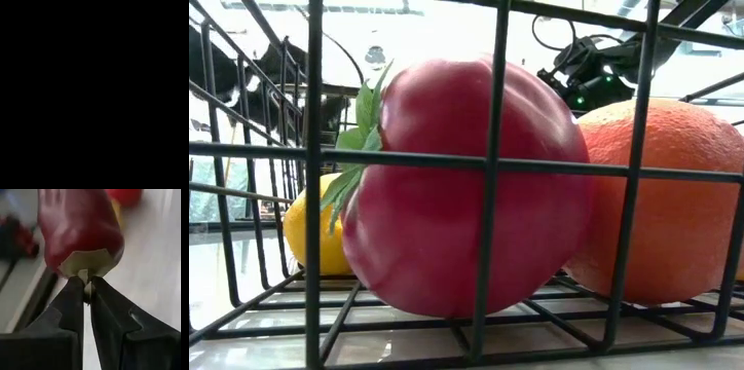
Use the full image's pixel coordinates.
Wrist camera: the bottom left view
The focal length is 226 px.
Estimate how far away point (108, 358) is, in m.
0.073
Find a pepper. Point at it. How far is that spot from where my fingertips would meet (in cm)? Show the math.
Where the fingertips would meet: at (87, 289), depth ~ 11.0 cm
Pepper: at (77, 208), depth ~ 10.7 cm
Forward = object depth - fingertip depth = 10.7 - 11.0 = -0.3 cm
Right of the fingertips ~ -0.5 cm
Down from the fingertips ~ -3.8 cm
Total distance = sqrt(forward**2 + right**2 + down**2) = sqrt((-0.3)**2 + (-0.5)**2 + (-3.8)**2) = 3.8 cm
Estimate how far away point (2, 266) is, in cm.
198.4
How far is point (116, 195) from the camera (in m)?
0.306
